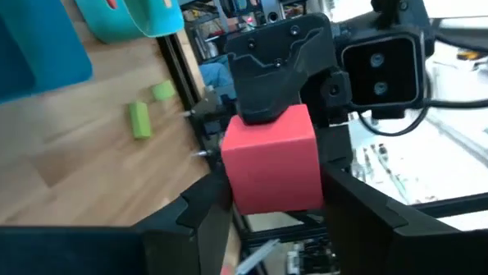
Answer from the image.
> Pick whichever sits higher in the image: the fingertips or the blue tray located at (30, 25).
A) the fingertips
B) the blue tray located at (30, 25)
B)
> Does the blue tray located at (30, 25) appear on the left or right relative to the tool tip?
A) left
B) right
A)
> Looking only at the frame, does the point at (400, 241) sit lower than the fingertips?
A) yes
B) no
A)
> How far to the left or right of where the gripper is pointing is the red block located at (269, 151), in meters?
0.005 m to the left.
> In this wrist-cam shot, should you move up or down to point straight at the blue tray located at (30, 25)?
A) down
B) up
B)
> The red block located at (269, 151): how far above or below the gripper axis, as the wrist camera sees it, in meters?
0.017 m up.
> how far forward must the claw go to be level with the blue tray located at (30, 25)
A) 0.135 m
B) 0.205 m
B)
